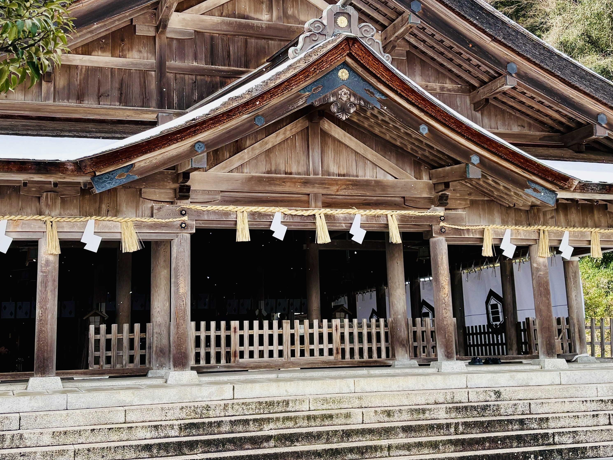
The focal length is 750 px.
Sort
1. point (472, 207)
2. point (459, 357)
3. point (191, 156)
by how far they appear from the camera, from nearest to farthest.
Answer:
point (191, 156) < point (472, 207) < point (459, 357)

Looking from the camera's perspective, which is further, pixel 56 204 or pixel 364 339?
pixel 364 339

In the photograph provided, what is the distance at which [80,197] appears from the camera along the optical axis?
10.4 m

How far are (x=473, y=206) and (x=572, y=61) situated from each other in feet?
11.2

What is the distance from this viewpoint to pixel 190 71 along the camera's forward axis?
12.2m

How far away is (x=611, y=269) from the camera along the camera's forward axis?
27.2 m

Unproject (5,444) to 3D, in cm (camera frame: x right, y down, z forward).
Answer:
(-308, 218, 786)

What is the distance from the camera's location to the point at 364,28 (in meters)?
10.4

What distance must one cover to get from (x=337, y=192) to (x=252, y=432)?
165 inches

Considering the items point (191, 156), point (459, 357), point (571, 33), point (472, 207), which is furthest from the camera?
point (571, 33)

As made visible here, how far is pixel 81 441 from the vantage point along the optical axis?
810 centimetres

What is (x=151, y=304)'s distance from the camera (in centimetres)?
1268

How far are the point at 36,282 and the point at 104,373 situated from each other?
3.48 meters

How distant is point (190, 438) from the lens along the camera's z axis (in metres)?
8.36

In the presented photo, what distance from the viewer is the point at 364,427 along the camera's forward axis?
352 inches

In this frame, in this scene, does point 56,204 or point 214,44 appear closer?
point 56,204

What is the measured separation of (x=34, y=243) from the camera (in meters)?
13.5

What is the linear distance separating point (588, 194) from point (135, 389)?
7628 mm

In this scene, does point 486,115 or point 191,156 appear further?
point 486,115

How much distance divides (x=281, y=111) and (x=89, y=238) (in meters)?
3.14

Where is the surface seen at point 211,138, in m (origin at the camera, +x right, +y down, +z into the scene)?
(-1.29, -1.24, 10.12)

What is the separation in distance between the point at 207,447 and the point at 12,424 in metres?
2.07

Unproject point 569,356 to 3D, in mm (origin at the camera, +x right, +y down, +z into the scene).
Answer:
(4789, 2286, 13812)
